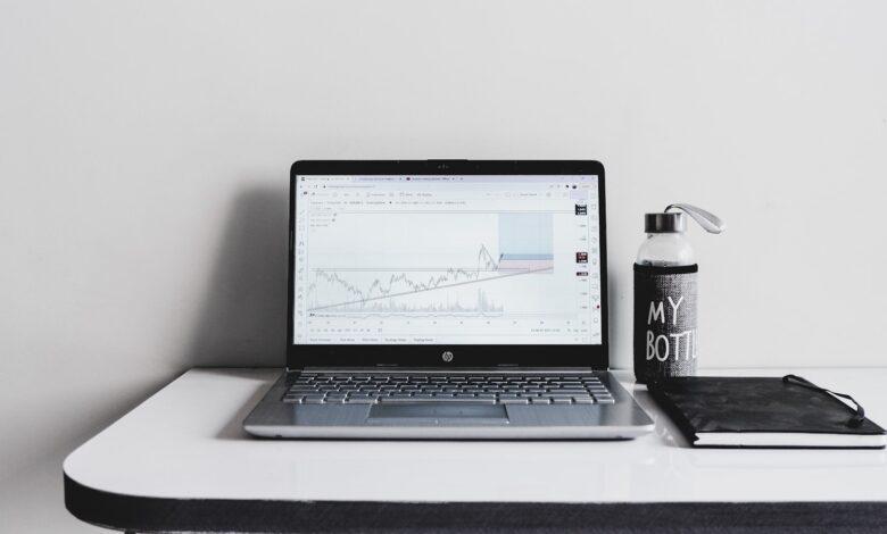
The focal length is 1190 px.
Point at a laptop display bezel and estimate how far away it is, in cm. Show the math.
Location: (457, 351)
Edge pixels: (287, 290), (605, 272)
Size in the image = √((605 − 287)² + (290 − 272)²) = 319 px
True size ≈ 32.0 cm
Distance from the camera = focal length × true size ÷ size in the image = 1190 × 32.0 ÷ 319 = 119.4 cm
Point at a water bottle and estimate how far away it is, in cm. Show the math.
Location: (666, 294)
Edge pixels: (657, 381), (678, 203)
Size in the image = √((678 − 657)² + (381 − 203)²) = 179 px
True size ≈ 17.5 cm
Distance from the camera = focal length × true size ÷ size in the image = 1190 × 17.5 ÷ 179 = 116.3 cm
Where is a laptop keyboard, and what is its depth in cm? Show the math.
Location: (447, 389)
Edge pixels: (290, 389), (606, 389)
Size in the image = 606 − 290 = 316 px
True size ≈ 29.3 cm
Distance from the camera = focal length × true size ÷ size in the image = 1190 × 29.3 ÷ 316 = 110.3 cm
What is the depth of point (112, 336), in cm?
126.7
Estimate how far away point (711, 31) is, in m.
1.23
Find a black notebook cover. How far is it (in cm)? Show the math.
Location: (761, 415)
Edge pixels: (652, 394), (884, 433)
Size in the image = √((884 − 652)² + (433 − 394)²) = 235 px
True size ≈ 20.5 cm
Distance from the camera = focal length × true size ÷ size in the image = 1190 × 20.5 ÷ 235 = 103.8 cm
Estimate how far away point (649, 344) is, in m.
1.17
